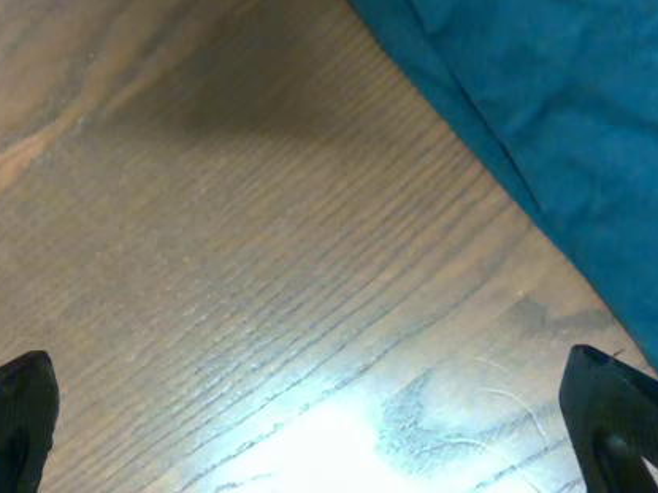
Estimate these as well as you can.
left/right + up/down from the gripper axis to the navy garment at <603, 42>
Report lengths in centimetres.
right 13.3 cm, up 4.3 cm
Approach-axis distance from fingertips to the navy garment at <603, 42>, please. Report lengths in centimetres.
approximately 16.8 cm
